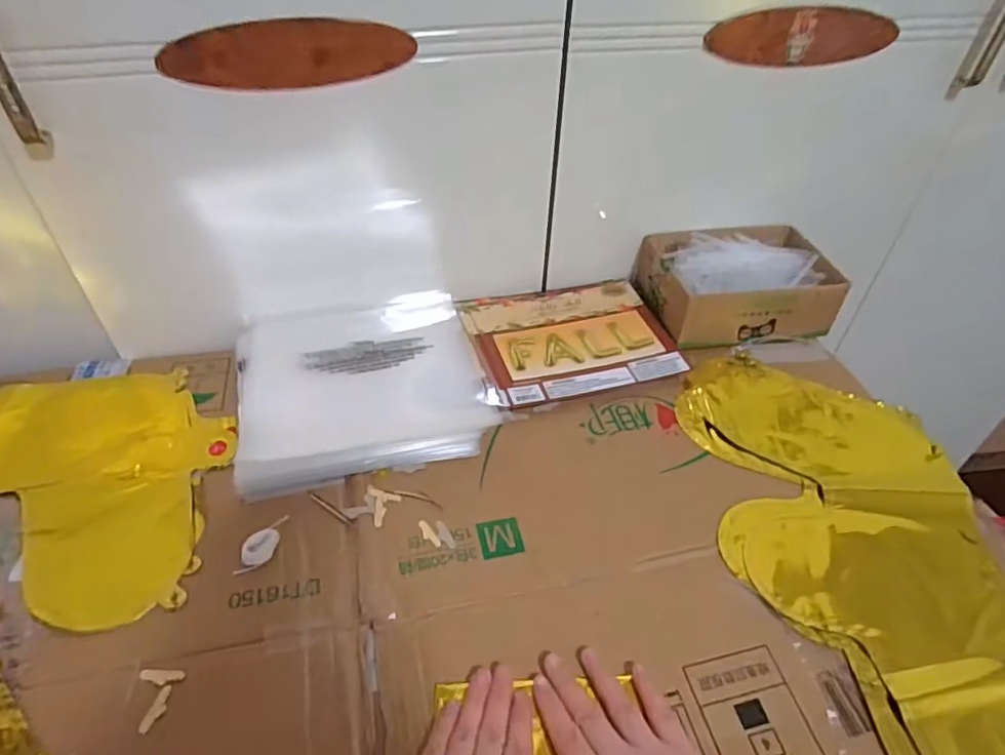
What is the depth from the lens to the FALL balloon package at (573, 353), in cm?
65.3
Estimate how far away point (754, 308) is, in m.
0.649
